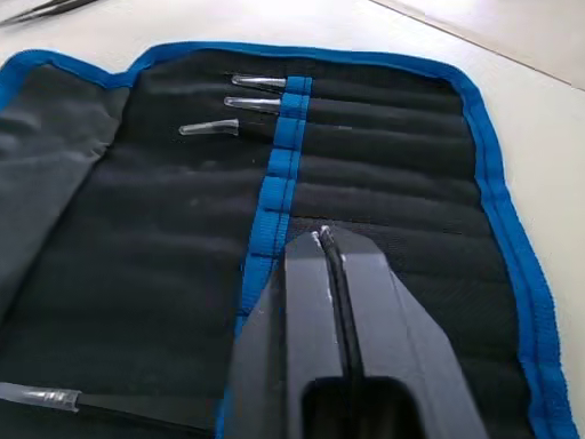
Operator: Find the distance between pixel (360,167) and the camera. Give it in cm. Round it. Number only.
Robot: 18
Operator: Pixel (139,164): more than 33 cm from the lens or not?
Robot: No.
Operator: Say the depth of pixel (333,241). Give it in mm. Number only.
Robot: 83
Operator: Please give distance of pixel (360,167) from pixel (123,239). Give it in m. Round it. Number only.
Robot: 0.10
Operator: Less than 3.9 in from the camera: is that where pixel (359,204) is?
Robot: No.
